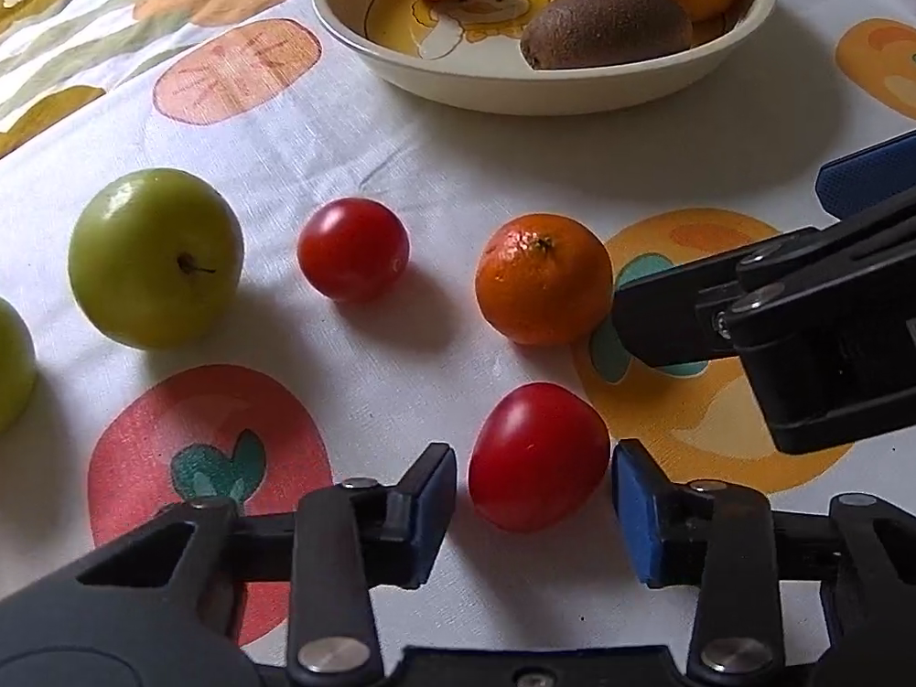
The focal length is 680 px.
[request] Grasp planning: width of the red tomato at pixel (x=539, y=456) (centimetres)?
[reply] 2.7 cm
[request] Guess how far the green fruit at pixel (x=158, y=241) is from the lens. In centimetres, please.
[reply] 16.4 cm
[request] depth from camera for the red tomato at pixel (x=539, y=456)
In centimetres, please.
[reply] 13.8 cm
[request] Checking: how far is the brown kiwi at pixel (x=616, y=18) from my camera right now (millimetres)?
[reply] 220 mm
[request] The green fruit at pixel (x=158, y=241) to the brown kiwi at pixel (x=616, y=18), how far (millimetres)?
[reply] 163 mm
